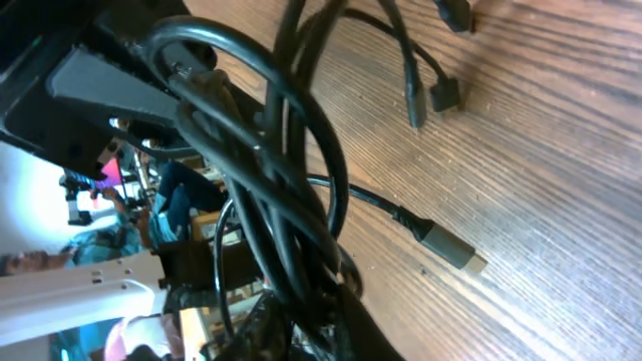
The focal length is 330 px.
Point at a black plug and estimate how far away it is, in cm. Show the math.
Location: (455, 18)
Endpoints: (440, 16), (472, 16)
Apparent span = 472 - 440 = 32 px
Real span: about 1.8 cm
Depth = focal length * real span / apparent span = 330 * 1.8 / 32 = 18.6 cm
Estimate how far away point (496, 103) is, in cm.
18.4
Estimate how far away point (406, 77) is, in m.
0.217
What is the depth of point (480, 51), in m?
0.185
